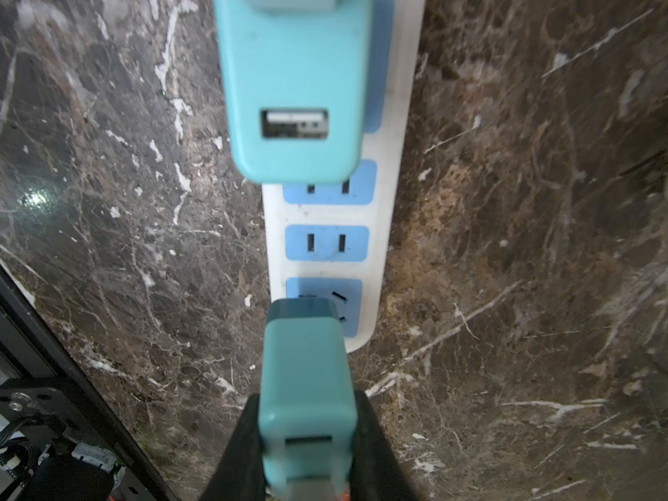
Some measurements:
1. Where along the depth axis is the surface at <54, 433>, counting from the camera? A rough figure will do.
about 211 mm
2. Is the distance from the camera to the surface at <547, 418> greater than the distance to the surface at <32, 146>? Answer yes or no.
yes
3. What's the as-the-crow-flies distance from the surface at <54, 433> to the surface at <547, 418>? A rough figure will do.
about 391 mm
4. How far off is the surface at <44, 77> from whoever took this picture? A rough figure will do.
about 105 mm
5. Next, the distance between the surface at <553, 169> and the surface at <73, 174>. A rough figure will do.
about 224 mm
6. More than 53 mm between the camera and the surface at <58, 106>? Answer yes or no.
yes
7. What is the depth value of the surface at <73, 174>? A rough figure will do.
about 124 mm
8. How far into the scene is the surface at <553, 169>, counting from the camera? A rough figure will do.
about 134 mm
